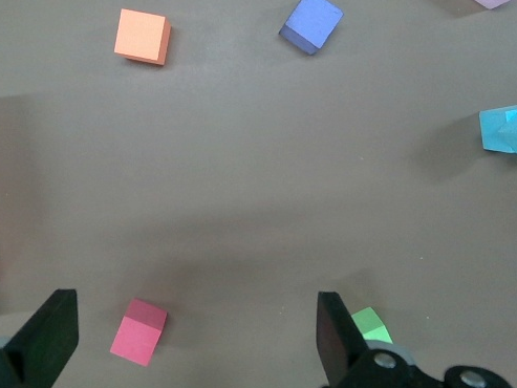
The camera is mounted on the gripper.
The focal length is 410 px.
**Question:** Approach-axis distance from fingertips to the orange cube, please.
**Answer:** 397mm.

**Question:** What move in the plane normal to the approach direction makes the tool tip face the orange cube head-on?
**Answer:** Left 100mm and up 178mm.

